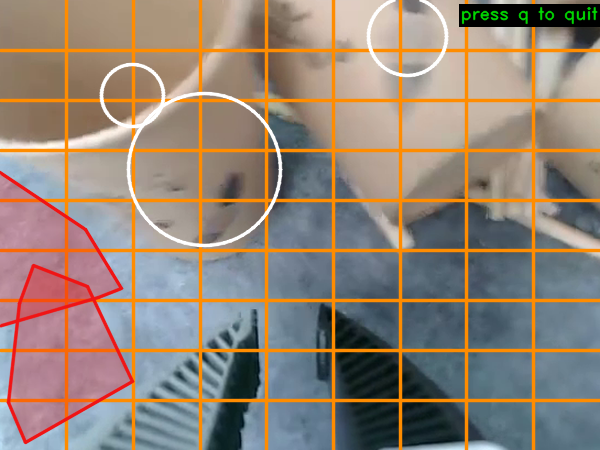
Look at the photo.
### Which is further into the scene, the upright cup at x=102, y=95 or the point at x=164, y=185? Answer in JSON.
{"answer": "upright cup at x=102, y=95"}

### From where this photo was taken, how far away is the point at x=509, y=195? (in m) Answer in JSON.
{"answer_m": 0.154}

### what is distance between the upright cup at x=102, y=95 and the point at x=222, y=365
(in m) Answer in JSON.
{"answer_m": 0.095}

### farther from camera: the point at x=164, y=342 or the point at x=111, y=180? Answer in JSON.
{"answer": "point at x=164, y=342"}

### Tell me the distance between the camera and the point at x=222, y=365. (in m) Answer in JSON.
{"answer_m": 0.104}

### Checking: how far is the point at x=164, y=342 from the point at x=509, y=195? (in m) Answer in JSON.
{"answer_m": 0.118}

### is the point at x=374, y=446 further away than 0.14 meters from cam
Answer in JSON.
{"answer": false}

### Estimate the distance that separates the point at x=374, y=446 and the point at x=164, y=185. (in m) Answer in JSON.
{"answer_m": 0.070}

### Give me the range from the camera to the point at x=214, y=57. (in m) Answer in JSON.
{"answer_m": 0.093}

